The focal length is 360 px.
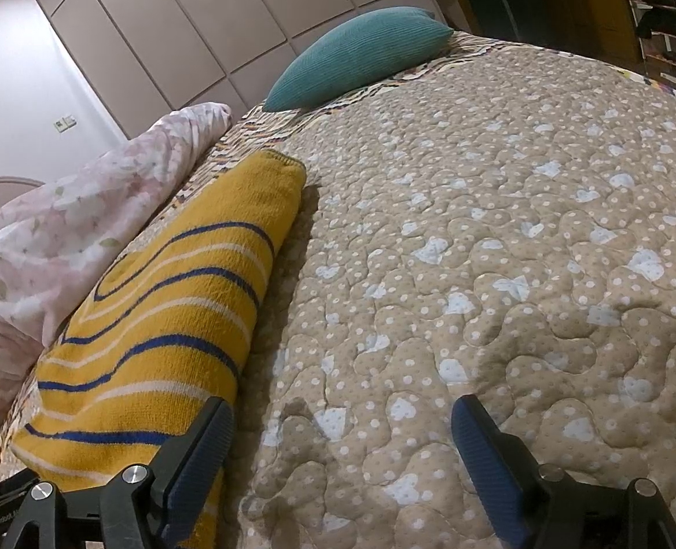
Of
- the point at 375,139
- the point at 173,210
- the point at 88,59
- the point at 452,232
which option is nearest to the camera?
the point at 452,232

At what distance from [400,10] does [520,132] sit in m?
0.60

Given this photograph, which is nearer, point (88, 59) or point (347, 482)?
point (347, 482)

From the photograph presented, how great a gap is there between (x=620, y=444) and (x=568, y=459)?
0.02 metres

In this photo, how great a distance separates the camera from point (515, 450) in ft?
0.24

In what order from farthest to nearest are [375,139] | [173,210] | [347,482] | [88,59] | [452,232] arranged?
[88,59] → [173,210] → [375,139] → [452,232] → [347,482]

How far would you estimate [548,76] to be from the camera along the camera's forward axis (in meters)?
0.29

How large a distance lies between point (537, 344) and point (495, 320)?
0.02 m

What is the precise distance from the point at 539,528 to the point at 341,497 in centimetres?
7.3

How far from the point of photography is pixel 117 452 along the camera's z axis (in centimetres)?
11.6

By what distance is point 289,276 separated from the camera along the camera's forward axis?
22.2 centimetres

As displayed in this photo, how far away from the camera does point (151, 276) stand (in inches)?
7.80

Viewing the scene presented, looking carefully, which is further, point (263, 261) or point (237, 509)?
point (263, 261)

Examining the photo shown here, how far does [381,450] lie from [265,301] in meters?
0.12

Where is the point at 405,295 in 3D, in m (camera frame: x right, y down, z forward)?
(0.031, 0.010, 0.162)

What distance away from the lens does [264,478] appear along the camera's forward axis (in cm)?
12.3

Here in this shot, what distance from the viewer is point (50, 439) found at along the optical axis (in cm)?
14.3

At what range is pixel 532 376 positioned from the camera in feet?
0.34

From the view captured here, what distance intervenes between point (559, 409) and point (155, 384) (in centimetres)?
14.9

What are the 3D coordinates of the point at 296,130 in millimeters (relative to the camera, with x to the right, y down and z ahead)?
(-75, -261, 603)

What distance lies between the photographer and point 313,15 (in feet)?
5.38

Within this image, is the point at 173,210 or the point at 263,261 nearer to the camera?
the point at 263,261

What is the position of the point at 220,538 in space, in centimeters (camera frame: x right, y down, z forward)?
(-4.8, 10.4, 10.8)
